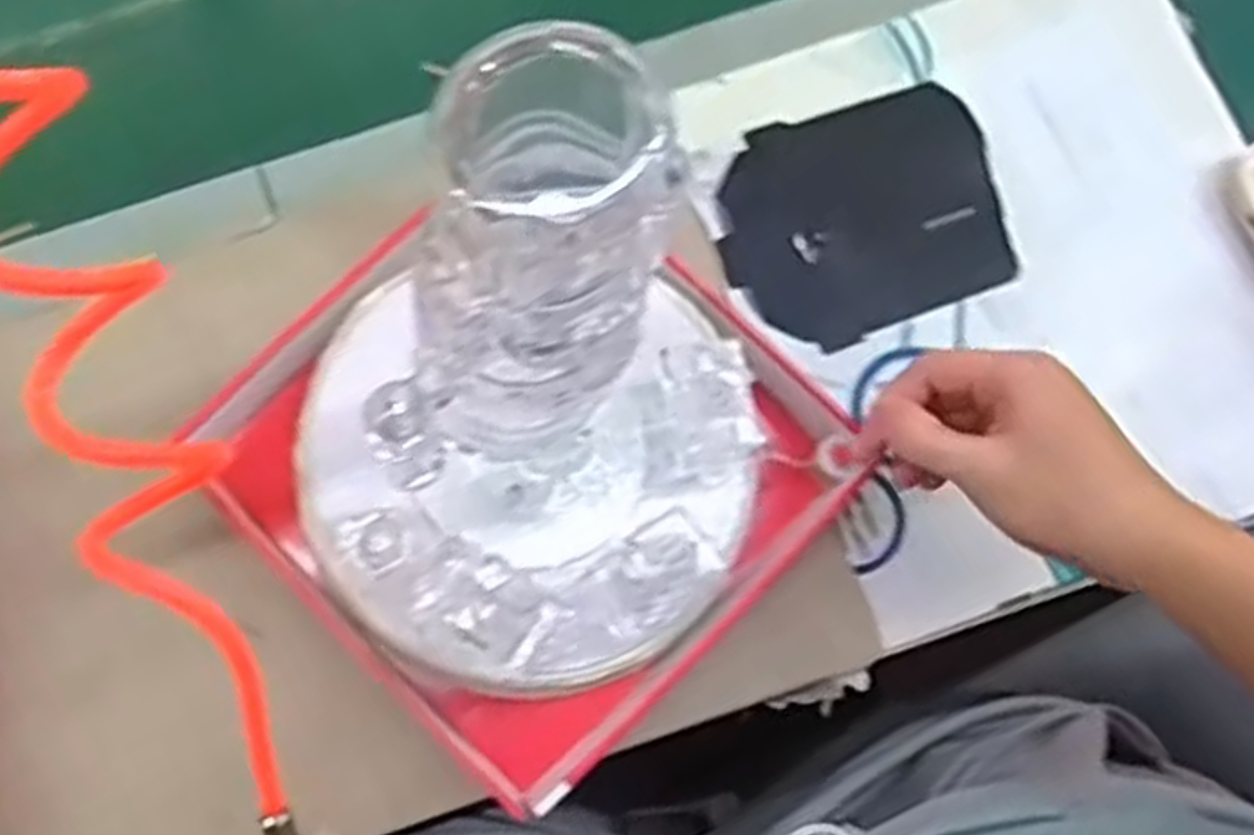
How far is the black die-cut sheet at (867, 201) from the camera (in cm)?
61.3
